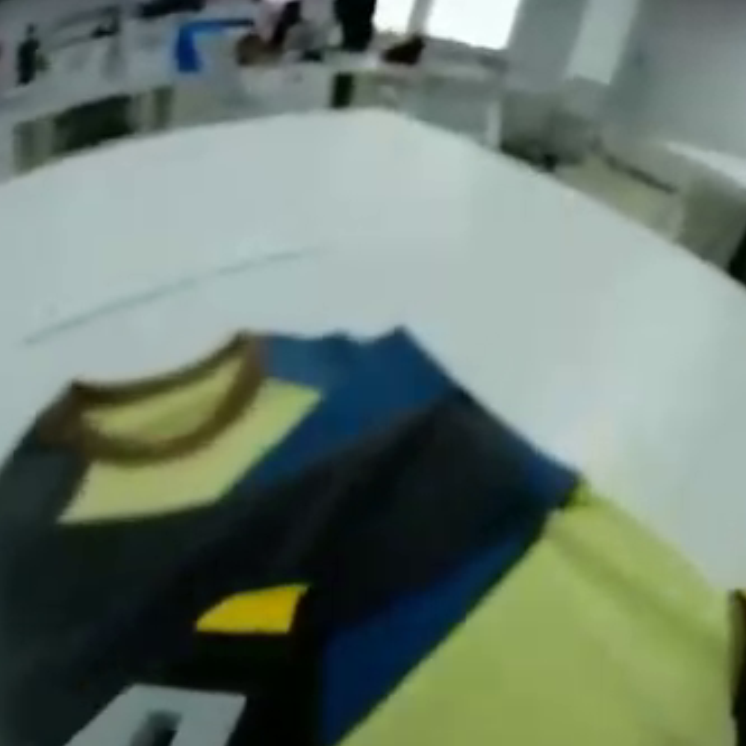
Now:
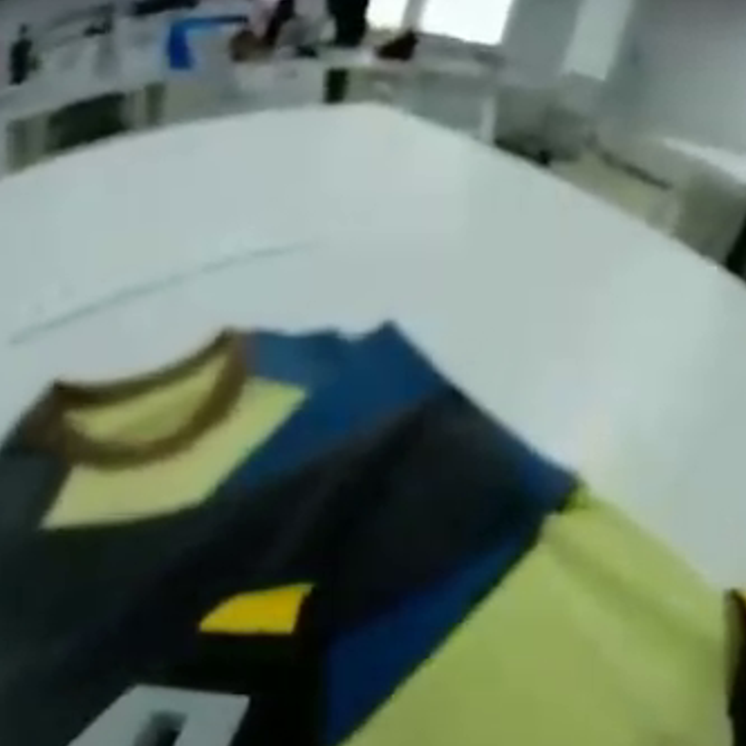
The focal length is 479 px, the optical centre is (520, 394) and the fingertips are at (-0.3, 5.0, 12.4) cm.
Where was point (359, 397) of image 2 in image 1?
[371, 399]
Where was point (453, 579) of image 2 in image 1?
[456, 576]
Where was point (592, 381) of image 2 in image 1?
[595, 385]
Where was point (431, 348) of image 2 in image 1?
[441, 352]
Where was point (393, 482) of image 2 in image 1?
[403, 482]
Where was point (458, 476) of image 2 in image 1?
[465, 474]
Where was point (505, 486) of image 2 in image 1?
[510, 486]
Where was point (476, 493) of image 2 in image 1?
[481, 493]
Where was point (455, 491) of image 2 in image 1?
[463, 489]
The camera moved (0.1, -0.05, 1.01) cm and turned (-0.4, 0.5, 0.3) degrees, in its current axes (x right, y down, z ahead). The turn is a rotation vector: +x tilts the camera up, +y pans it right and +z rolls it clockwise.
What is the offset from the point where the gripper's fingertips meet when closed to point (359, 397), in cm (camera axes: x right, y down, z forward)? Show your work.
In image 1: (371, 399)
Lens distortion: small
Corrected for the turn = (371, 399) rotated by (0.4, -0.5, -0.3) degrees = (366, 396)
Disparity in x = 366 − 359 = 7 px, too small to triangulate
Depth by eye ≈ 24.7 cm
Right of the camera ≈ -8.6 cm
Down from the camera ≈ 0.2 cm
Offset = (right, down, depth) − fingertips = (-8.6, 0.2, 24.7) − (-0.3, 5.0, 12.4) = (-8.3, -4.8, 12.3) cm
If I closed now, would that point be between the fingertips? no
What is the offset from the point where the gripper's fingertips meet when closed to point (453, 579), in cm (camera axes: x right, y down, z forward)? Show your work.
In image 1: (456, 576)
Lens distortion: small
Corrected for the turn = (456, 576) rotated by (0.4, -0.5, -0.3) degrees = (453, 573)
Disparity in y = 573 − 579 = -6 px, too small to triangulate
Depth by eye ≈ 18.5 cm
Right of the camera ≈ -2.7 cm
Down from the camera ≈ 7.6 cm
Offset = (right, down, depth) − fingertips = (-2.7, 7.6, 18.5) − (-0.3, 5.0, 12.4) = (-2.4, 2.6, 6.1) cm
If I closed now, would that point be between the fingertips? no
